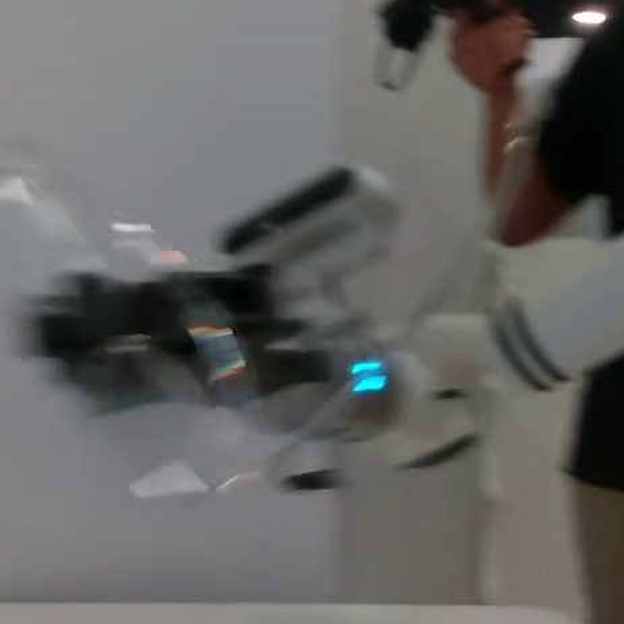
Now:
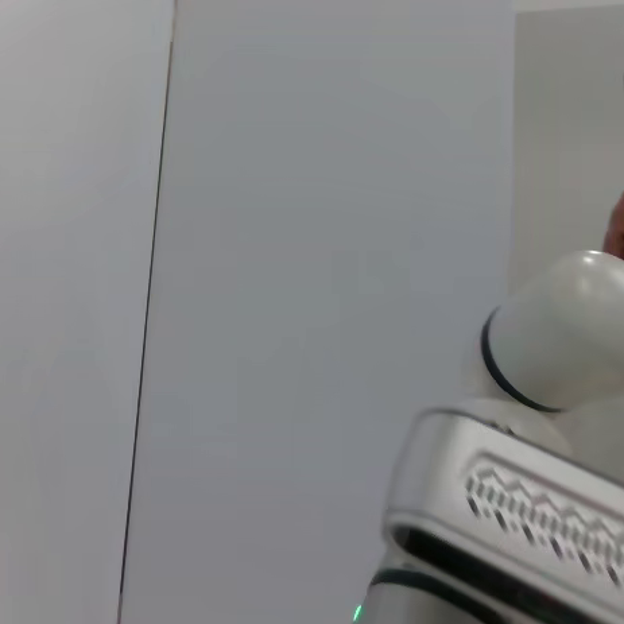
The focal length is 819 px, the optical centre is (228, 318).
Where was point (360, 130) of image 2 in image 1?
out of view
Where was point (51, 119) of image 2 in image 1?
out of view
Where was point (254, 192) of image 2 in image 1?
out of view
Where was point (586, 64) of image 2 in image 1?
out of view
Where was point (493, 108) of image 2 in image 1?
out of view
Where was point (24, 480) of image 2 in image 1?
out of view
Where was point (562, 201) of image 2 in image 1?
out of view
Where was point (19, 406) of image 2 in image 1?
out of view
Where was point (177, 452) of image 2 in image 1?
out of view
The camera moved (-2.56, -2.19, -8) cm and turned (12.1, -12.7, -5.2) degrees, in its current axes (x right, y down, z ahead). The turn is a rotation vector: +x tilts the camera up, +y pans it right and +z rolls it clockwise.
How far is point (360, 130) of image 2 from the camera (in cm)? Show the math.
In image 1: out of view, so can't triangulate
Depth ≈ 90.1 cm
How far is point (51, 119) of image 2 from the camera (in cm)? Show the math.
In image 1: out of view, so can't triangulate
Depth ≈ 71.6 cm
